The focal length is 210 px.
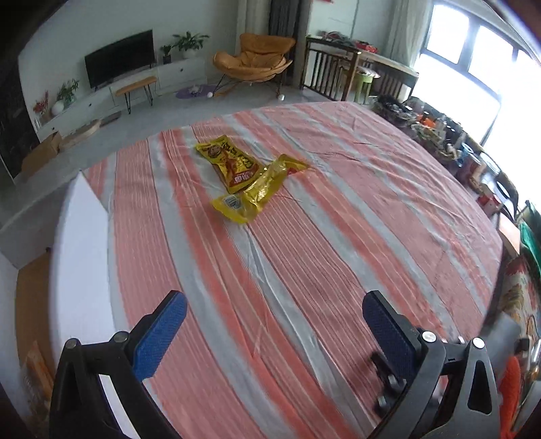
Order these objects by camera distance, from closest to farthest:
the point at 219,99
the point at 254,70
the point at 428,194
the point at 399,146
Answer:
1. the point at 428,194
2. the point at 399,146
3. the point at 254,70
4. the point at 219,99

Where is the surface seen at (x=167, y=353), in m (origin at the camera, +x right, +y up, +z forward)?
(-0.117, -0.133, 0.181)

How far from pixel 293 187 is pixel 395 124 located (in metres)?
0.759

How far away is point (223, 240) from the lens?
0.269 m

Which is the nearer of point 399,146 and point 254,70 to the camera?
point 399,146

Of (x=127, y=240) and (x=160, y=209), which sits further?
(x=160, y=209)

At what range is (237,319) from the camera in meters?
0.214

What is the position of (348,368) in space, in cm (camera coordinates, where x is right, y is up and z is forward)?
(8.5, -15.2, 18.8)

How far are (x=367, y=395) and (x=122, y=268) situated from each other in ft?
1.145

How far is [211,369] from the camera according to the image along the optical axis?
179 mm

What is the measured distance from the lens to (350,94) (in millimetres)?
1643

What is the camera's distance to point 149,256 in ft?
0.802

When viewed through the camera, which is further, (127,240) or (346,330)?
(127,240)

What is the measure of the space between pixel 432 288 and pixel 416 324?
71 mm

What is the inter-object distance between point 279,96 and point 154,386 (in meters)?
2.200

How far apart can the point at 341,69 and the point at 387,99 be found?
1.260 m

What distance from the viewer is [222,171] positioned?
33.0 cm

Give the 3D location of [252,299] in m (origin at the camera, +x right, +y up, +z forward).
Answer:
(-0.024, -0.076, 0.229)

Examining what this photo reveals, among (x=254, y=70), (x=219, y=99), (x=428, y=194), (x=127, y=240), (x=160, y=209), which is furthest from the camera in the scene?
(x=219, y=99)

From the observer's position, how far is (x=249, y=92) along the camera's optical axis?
1.841 m

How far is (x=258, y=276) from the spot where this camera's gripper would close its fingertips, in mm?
117

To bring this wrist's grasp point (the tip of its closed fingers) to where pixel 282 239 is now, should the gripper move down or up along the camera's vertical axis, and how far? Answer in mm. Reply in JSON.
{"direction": "up", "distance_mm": 26}

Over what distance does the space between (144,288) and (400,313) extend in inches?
13.08

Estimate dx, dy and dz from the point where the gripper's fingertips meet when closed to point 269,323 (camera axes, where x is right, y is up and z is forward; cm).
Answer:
(-0.4, -6.5, 8.5)

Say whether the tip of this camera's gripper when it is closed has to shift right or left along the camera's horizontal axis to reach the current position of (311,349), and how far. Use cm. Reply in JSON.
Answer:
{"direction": "right", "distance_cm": 4.2}

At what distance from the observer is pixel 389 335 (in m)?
0.072

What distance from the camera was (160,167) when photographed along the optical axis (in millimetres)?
343
